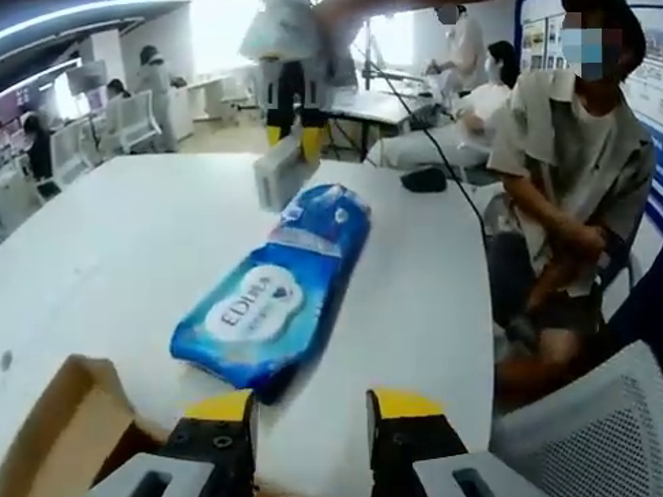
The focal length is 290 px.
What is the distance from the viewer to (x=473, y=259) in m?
0.376

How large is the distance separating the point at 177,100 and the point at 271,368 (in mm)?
4187

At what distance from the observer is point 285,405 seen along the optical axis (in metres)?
0.222

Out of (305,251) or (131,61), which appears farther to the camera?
(131,61)

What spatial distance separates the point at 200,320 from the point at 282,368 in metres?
0.092

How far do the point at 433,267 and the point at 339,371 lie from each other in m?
0.191

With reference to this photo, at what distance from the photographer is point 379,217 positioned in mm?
452

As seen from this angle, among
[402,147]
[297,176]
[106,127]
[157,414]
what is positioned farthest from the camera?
[106,127]

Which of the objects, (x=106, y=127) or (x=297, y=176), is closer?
(x=297, y=176)

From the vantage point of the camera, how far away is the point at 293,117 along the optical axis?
0.335m

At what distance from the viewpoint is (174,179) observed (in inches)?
23.41

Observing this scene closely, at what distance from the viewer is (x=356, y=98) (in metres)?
0.739

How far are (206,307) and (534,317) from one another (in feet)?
2.388

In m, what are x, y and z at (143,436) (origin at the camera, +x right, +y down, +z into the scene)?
(-0.120, 0.121, 0.126)

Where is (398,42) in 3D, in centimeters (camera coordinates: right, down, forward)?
(101.3, -300.3, 333.0)

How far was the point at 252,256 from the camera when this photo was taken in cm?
32.8

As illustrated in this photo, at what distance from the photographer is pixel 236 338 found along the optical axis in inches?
9.20

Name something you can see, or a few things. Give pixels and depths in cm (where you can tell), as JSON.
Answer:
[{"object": "box", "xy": [52, 465]}, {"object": "carton", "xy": [277, 172], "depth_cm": 28.5}, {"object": "seated person", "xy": [569, 172]}, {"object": "packs", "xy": [270, 294], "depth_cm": 27.9}, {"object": "mesh chair", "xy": [590, 444]}]
